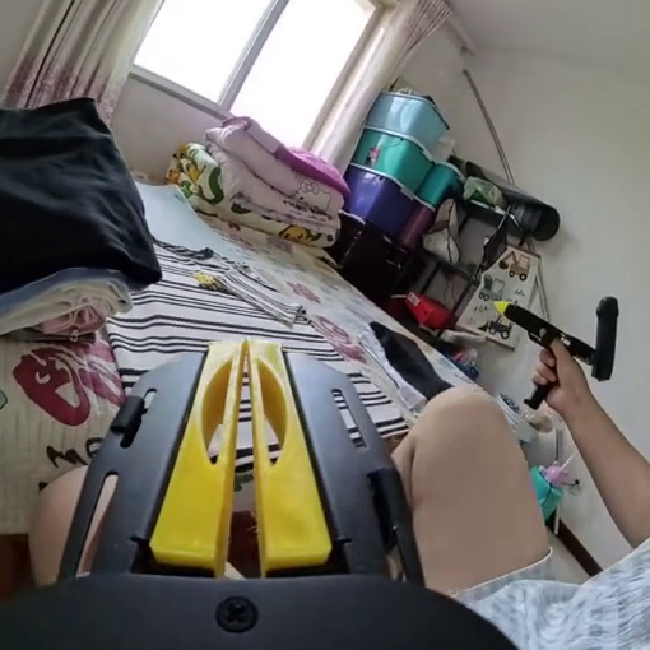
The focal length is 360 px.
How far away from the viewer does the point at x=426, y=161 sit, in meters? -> 2.470 m.
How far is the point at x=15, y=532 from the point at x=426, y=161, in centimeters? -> 285.7 cm.
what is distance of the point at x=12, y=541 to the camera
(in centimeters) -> 29.4 cm.
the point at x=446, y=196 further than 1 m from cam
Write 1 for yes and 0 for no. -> 1
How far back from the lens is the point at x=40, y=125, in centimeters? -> 40.2 cm.
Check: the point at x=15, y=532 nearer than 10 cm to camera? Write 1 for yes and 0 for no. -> 0
